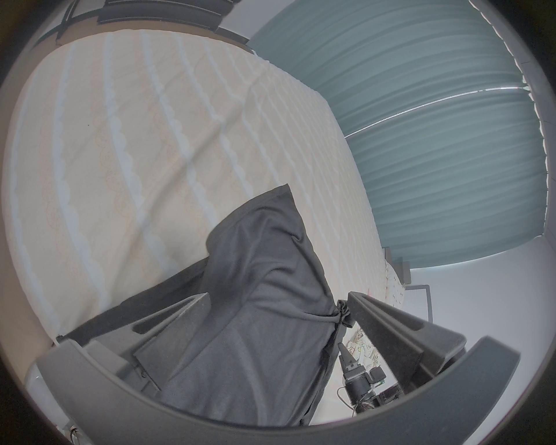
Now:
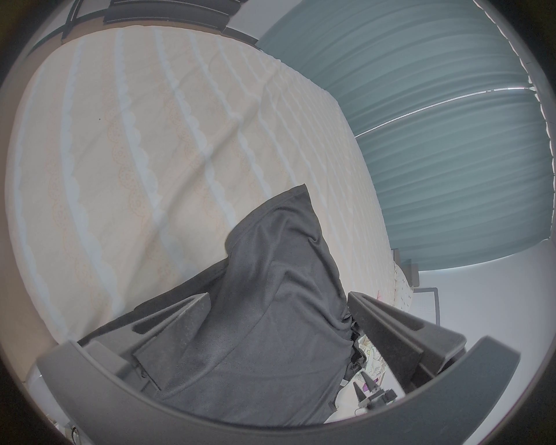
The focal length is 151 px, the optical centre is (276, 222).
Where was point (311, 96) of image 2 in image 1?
[299, 96]
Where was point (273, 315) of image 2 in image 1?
[255, 312]
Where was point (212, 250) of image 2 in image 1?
[194, 249]
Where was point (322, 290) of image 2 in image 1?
[307, 288]
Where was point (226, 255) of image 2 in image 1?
[207, 254]
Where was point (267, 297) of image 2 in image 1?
[248, 294]
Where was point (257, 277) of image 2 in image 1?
[237, 275]
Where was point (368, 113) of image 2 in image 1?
[358, 113]
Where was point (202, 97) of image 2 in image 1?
[186, 101]
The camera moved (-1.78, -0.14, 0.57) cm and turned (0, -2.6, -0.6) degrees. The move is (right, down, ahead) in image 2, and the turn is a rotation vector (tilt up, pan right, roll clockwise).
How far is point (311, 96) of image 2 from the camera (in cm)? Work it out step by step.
In image 1: (299, 96)
Lens distortion: too large to triangulate
Depth ≈ 50.3 cm
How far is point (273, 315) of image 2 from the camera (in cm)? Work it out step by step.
In image 1: (255, 312)
Lens distortion: too large to triangulate
Depth ≈ 18.3 cm
